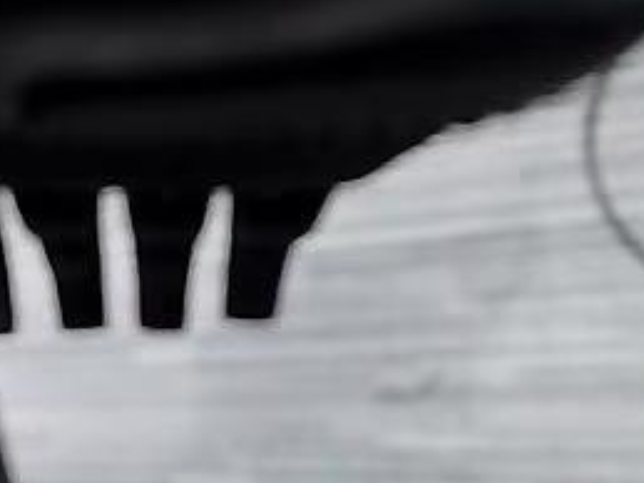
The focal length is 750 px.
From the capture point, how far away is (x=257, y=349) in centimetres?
67.3

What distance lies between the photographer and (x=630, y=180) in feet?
2.11

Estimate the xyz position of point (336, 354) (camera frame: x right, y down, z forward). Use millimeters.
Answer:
(12, 98, 655)

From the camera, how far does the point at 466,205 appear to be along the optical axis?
0.67 meters

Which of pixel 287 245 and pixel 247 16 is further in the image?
pixel 287 245

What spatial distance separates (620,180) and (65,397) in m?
0.52

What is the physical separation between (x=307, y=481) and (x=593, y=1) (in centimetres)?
60.5

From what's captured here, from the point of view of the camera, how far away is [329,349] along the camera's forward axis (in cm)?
65.7

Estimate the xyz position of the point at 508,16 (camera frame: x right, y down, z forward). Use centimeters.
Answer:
(1.4, -1.7, 6.6)

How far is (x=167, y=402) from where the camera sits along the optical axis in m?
0.68

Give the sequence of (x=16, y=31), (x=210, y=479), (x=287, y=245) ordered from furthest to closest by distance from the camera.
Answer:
(x=210, y=479)
(x=287, y=245)
(x=16, y=31)

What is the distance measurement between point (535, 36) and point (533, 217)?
1.973 feet

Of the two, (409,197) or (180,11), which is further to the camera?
(409,197)

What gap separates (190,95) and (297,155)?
0.64 inches

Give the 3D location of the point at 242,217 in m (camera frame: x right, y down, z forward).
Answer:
(-0.015, -0.004, 0.141)

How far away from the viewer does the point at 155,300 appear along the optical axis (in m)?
0.15

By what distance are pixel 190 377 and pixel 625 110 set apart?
41.2 cm

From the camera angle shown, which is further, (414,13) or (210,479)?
(210,479)

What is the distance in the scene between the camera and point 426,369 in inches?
25.02

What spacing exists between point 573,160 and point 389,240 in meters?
0.15

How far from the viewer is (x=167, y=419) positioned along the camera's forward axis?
67.9 centimetres

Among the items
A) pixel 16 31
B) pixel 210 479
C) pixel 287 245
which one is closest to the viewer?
pixel 16 31

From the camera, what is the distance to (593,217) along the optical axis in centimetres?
64.2
